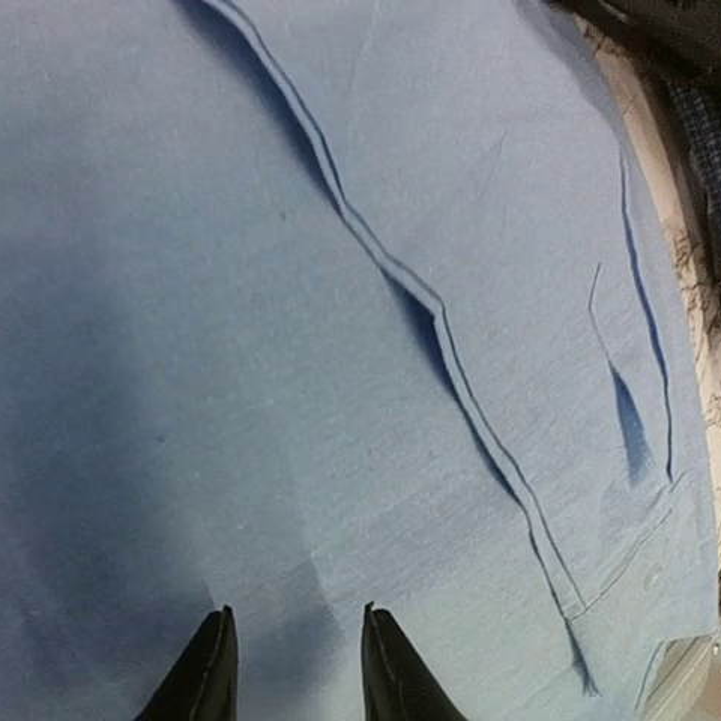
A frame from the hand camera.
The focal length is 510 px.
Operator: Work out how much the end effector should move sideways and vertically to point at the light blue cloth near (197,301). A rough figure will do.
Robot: 0.02 m to the left, 0.06 m up
